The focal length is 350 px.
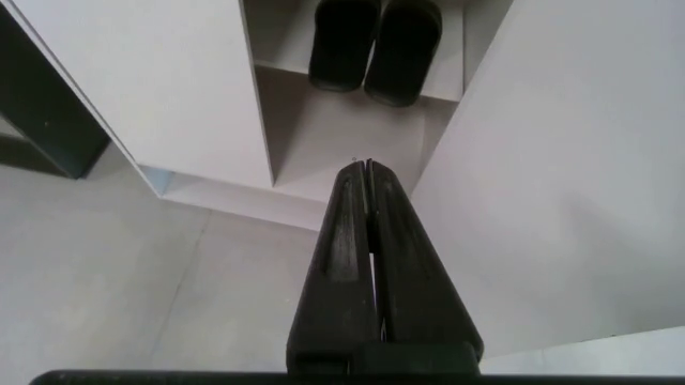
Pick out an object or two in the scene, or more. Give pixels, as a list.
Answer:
- open door [567, 162]

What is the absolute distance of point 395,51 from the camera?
47.3 cm

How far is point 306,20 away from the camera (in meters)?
0.53

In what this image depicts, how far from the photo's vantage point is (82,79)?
0.54m

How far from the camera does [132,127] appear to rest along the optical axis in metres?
0.61
